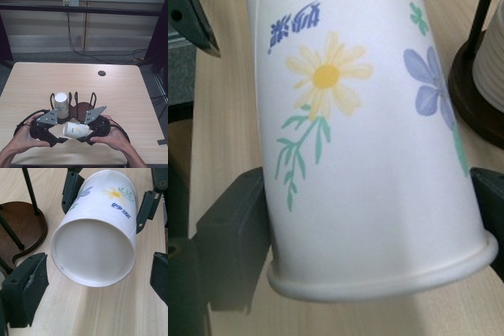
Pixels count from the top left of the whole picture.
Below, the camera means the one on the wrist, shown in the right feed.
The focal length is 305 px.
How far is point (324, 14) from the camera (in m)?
0.062
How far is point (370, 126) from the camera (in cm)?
5.6
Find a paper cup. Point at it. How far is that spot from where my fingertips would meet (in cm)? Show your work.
Where the fingertips would meet: at (368, 185), depth ≈ 11.2 cm
Paper cup: at (363, 140), depth ≈ 5.6 cm
Ahead = object depth - fingertip depth = 5.6 - 11.2 = -5.6 cm
Right of the fingertips ≈ -0.5 cm
Down from the fingertips ≈ -1.1 cm
Distance = √(ahead² + right² + down²) = √((-5.6)² + (-0.5)² + (-1.1)²) = 5.7 cm
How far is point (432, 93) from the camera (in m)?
0.063
